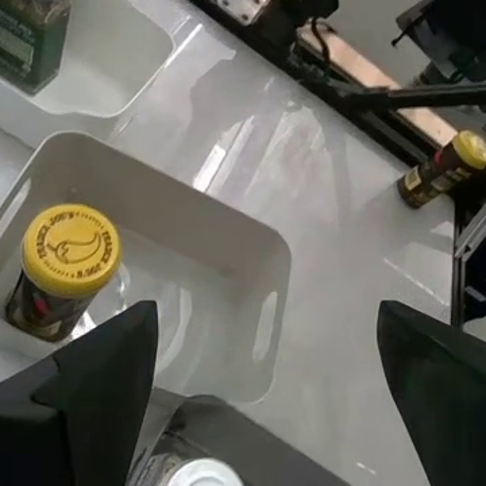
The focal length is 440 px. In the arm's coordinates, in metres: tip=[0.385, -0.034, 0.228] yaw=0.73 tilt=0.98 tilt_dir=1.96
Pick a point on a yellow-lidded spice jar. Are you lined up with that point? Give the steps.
Yellow-lidded spice jar: pixel (72, 245)
Going straight down, the gripper lands at: (90, 442)
Gap right in the image ≈ -0.044 m
Gap up in the image ≈ 0.078 m
Image right, in the arm's axes = (cos(yaw), sin(yaw)) = (cos(0.73), sin(0.73)) = (0.745, 0.667)
Image up, in the arm's axes = (-sin(yaw), cos(yaw)) = (-0.667, 0.745)
Move = gap right × image right + gap up × image up = -0.044 × (0.745, 0.667) + 0.078 × (-0.667, 0.745) = (-0.085, 0.029) m
Target = tip + move = (0.385, -0.034) + (-0.085, 0.029) = (0.300, -0.005) m
Length of the move = √((-0.085)² + 0.029²) = 0.090 m
Lined up (within 0.02 m)? 0.090 ≥ 0.02, so no
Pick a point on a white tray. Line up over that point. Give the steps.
White tray: pixel (116, 45)
Going straight down, the gripper lands at: (90, 442)
Gap right in the image ≈ -0.043 m, ignoring height (the point only appears right of the landing spot because of the viewpoint)
Gap up in the image ≈ 0.331 m
Image right, in the arm's axes = (cos(yaw), sin(yaw)) = (cos(0.73), sin(0.73)) = (0.745, 0.667)
Image up, in the arm's axes = (-sin(yaw), cos(yaw)) = (-0.667, 0.745)
Move = gap right × image right + gap up × image up = -0.043 × (0.745, 0.667) + 0.331 × (-0.667, 0.745) = (-0.253, 0.218) m
Target = tip + move = (0.385, -0.034) + (-0.253, 0.218) = (0.132, 0.184) m
Length of the move = √((-0.253)² + 0.218²) = 0.334 m
Lined up before moving (within 0.02 m)? 0.334 ≥ 0.02, so no
